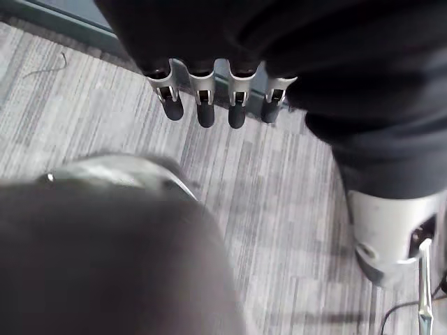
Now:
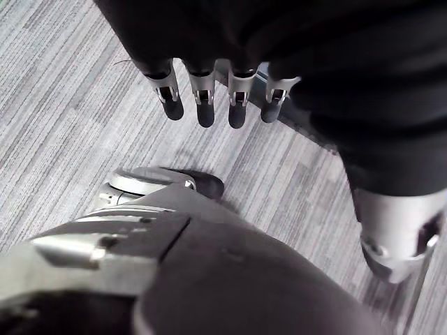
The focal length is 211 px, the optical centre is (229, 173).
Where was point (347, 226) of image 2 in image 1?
[300, 188]
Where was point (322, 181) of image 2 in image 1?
[268, 153]
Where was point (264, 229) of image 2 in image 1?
[226, 211]
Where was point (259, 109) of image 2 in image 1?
[193, 98]
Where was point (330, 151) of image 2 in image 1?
[269, 125]
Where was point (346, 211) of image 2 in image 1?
[295, 175]
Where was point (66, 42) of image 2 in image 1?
out of view
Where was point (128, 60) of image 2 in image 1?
[40, 71]
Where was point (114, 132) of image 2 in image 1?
[40, 150]
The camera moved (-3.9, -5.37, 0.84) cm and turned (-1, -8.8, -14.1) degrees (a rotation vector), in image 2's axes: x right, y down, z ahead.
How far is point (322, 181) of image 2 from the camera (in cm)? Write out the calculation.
Match in image 1: (268, 153)
Lens distortion: small
With the camera's turn undone = (268, 153) rotated by (1, 8.8, 14.1) degrees = (307, 163)
Disparity in y = 163 − 181 = -18 px
Pixels from centre = 163 − 173 = -10 px
Depth = (focal length × move down − pixels from centre × move ahead) ÷ disparity = (211 × (-5.37) − (-10) × 0.84) ÷ (-18) = (-1133.07 − (-8.4)) ÷ (-18) = -1124.67 ÷ (-18) = 62.5 cm
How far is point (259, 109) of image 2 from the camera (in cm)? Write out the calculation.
Match in image 1: (193, 98)
Lens distortion: small
With the camera's turn undone = (193, 98) rotated by (1, 8.8, 14.1) degrees = (245, 92)
Disparity in y = 92 − 109 = -17 px
Pixels from centre = 92 − 173 = -81 px
Depth = (focal length × move down − pixels from centre × move ahead) ÷ disparity = (211 × (-5.37) − (-81) × 0.84) ÷ (-17) = (-1133.07 − (-68.04)) ÷ (-17) = -1065.03 ÷ (-17) = 62.6 cm
